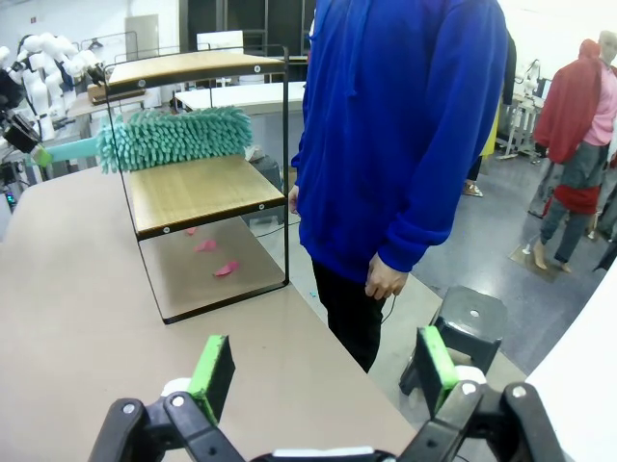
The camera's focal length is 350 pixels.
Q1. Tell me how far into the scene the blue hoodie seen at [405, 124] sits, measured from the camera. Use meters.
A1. 0.533 meters

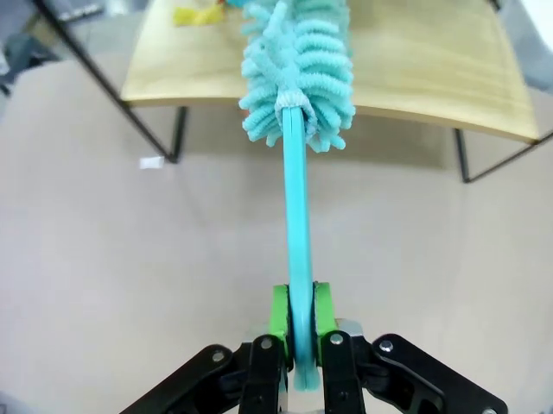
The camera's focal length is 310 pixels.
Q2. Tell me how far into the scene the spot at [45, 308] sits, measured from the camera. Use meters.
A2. 0.347 meters

